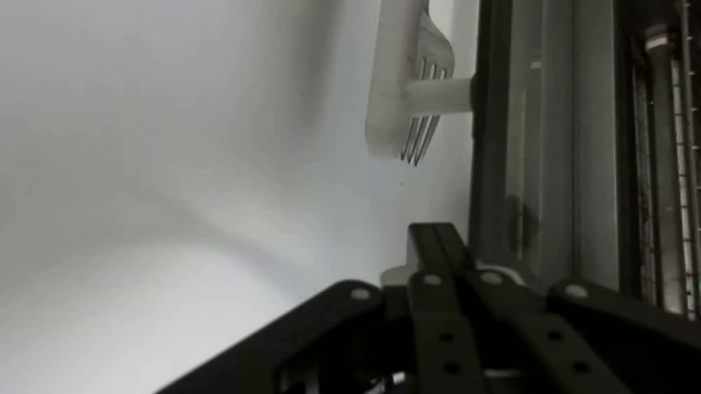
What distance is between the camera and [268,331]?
0.350ft

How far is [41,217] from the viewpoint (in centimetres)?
13.0

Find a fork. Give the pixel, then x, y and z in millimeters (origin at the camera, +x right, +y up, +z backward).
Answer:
(431,64), at (38, 63, -247)

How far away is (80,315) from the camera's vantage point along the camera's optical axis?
0.134 meters

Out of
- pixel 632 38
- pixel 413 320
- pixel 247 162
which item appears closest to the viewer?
pixel 413 320

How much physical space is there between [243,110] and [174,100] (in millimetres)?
26

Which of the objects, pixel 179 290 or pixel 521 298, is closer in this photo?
pixel 521 298

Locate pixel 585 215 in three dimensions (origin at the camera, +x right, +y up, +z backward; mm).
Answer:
(137, -11, -303)

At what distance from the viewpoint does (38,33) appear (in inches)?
5.32

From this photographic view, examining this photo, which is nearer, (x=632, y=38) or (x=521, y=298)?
(x=521, y=298)

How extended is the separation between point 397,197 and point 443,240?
0.269ft

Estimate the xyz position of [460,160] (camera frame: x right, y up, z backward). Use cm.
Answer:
(5.9, 1.9, -27.6)

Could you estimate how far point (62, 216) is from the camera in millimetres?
134

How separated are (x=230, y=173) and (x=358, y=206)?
6.3 cm

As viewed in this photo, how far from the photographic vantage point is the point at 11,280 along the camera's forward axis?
12.4 centimetres

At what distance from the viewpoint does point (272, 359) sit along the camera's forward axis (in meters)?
0.097

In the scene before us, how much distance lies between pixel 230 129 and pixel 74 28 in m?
0.054

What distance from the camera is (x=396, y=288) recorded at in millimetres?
135
